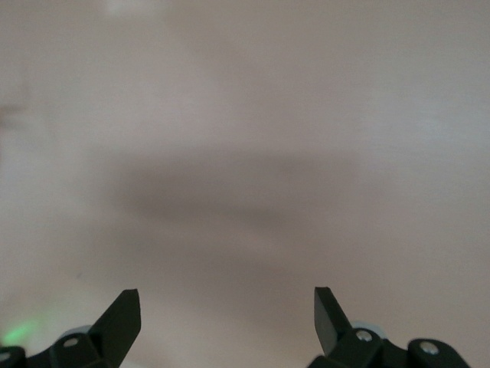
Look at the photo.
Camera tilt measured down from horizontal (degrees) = 67
